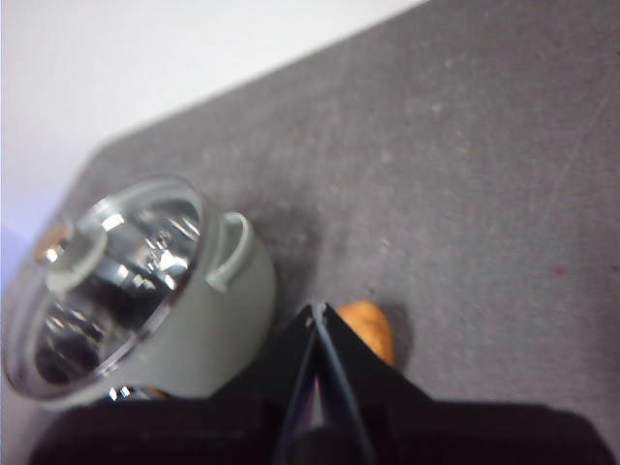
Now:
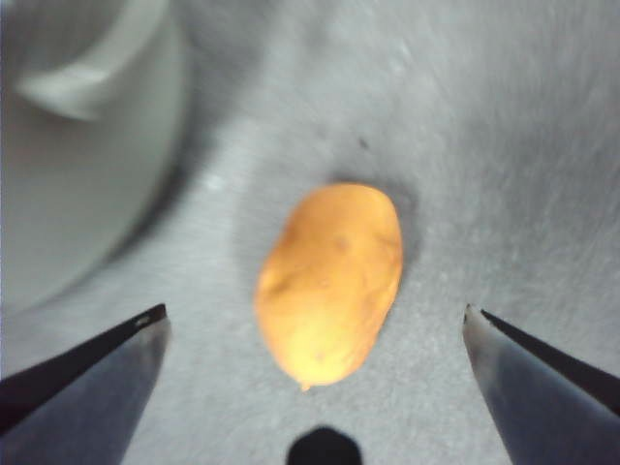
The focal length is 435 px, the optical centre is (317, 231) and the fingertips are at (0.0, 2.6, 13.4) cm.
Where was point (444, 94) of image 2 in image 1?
[410, 255]
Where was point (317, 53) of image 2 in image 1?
[342, 255]
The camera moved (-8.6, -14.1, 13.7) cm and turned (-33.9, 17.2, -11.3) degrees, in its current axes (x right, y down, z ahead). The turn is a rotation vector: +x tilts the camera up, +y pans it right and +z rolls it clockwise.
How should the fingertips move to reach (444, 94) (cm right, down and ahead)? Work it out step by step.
In image 1: (410, 255)
Lens distortion: small
With the camera's turn undone = (410, 255) rotated by (33.9, -17.2, 11.3) degrees = (300, -18)
Disparity in x = 300 - 444 = -144 px
Pixels from centre = 300 - 317 = -17 px
Depth = (focal length * move right - pixels from centre * move ahead) / disparity = (435 * (-8.6) - (-17) * 13.7) / (-144) = (-3741 - (-232.9)) / (-144) = -3508.1 / (-144) = 24.4 cm
Right of the camera = (x - centre x) * depth / focal length = (444 - 317) * 24.4 / 435 = 7.1 cm
Down from the camera = (y - centre y) * depth / focal length = (94 - 231) * 24.4 / 435 = -7.7 cm
From the fingertips = (right, down, depth) - fingertips = (7.1, -7.7, 24.4) - (0.0, 2.6, 13.4) = (7.1, -10.3, 11.0) cm
Between the fingers? no
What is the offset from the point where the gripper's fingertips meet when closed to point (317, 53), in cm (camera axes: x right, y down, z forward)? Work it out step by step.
In image 1: (342, 255)
Lens distortion: small
With the camera's turn undone = (342, 255) rotated by (33.9, -17.2, 11.3) degrees = (223, -41)
Disparity in x = 223 - 317 = -94 px
Pixels from centre = 223 - 317 = -94 px
Depth = (focal length * move right - pixels from centre * move ahead) / disparity = (435 * (-8.6) - (-94) * 13.7) / (-94) = (-3741 - (-1287.8)) / (-94) = -2453.2 / (-94) = 26.1 cm
Right of the camera = (x - centre x) * depth / focal length = (317 - 317) * 26.1 / 435 = 0.0 cm
Down from the camera = (y - centre y) * depth / focal length = (53 - 231) * 26.1 / 435 = -10.7 cm
From the fingertips = (right, down, depth) - fingertips = (0.0, -10.7, 26.1) - (0.0, 2.6, 13.4) = (0.0, -13.3, 12.7) cm
Between the fingers? no
